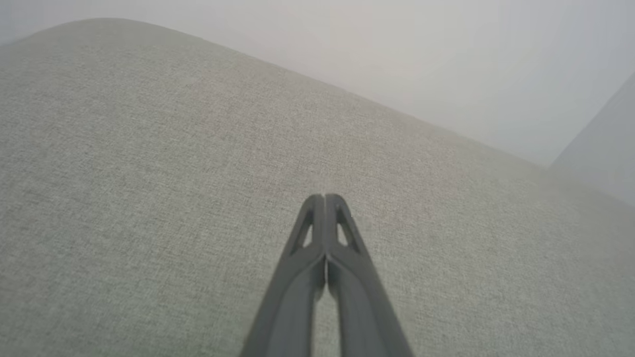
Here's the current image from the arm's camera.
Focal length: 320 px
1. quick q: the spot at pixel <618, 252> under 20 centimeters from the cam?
No
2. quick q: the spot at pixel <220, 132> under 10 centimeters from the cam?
No
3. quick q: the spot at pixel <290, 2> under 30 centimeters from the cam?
No
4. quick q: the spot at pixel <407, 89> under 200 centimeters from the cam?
Yes
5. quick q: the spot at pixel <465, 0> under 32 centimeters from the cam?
No
